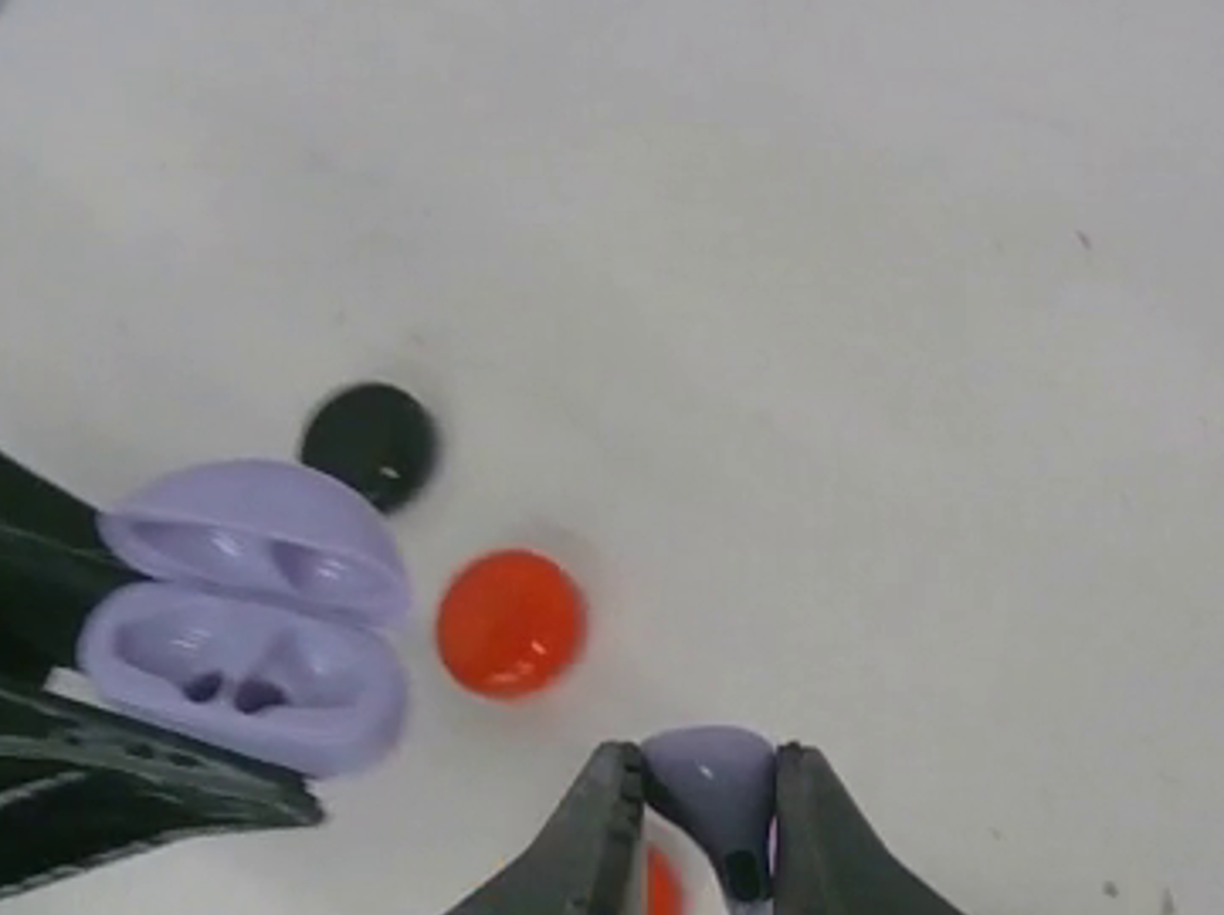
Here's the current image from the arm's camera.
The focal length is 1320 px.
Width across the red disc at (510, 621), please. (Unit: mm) 49
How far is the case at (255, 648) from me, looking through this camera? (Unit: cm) 20.1
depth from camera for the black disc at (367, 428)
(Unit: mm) 453
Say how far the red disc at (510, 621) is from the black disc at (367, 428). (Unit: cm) 9.2
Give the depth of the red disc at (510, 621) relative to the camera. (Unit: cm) 41.8
